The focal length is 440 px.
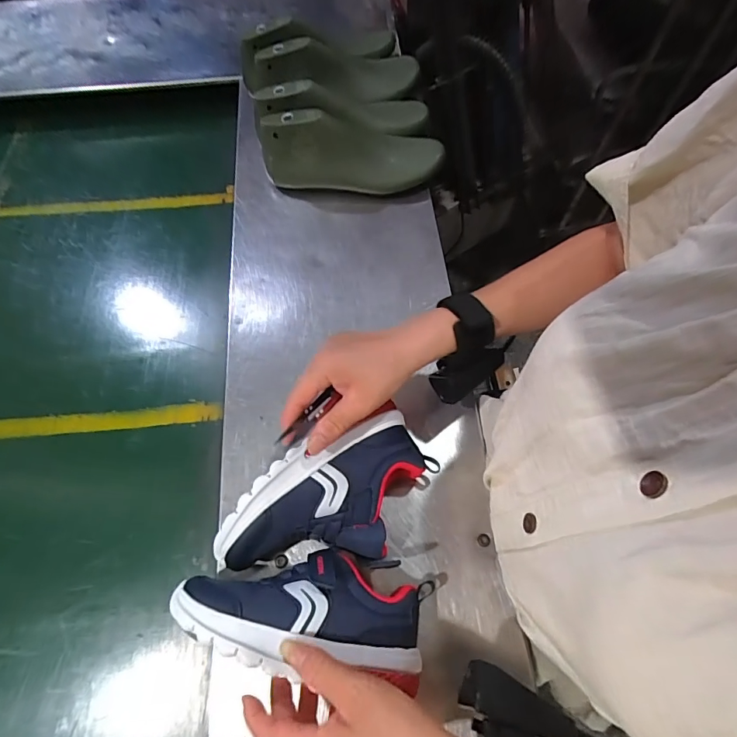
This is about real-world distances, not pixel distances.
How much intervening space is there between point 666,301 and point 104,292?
0.61 metres

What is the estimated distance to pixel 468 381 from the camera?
1.300ft

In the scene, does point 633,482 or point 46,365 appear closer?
point 633,482

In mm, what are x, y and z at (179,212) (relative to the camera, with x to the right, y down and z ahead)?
(-274, -225, 642)

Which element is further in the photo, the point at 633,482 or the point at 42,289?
the point at 42,289

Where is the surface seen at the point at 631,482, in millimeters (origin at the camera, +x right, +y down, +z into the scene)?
(126, 55, 205)

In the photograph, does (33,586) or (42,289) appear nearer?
(33,586)

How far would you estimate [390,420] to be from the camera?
1.303ft

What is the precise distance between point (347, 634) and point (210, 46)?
2.921ft

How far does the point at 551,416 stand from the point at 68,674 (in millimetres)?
466

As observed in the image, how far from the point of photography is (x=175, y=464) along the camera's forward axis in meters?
0.47

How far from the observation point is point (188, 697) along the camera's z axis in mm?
376

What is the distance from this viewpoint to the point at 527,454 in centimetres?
28.0

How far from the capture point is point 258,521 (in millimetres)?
349

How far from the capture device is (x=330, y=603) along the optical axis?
331mm

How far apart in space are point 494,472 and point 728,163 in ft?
0.76

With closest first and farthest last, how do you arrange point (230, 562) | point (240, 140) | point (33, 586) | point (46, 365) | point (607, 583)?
point (607, 583), point (230, 562), point (33, 586), point (46, 365), point (240, 140)

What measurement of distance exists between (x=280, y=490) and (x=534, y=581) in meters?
0.20

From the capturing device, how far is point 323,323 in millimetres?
523

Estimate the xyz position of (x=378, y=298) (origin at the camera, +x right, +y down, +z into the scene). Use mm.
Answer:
(13, -86, 535)

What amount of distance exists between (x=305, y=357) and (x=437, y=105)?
62.4 cm

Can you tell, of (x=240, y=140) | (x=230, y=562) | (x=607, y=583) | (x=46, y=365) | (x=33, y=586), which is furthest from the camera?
(x=240, y=140)

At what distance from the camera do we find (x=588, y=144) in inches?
37.17
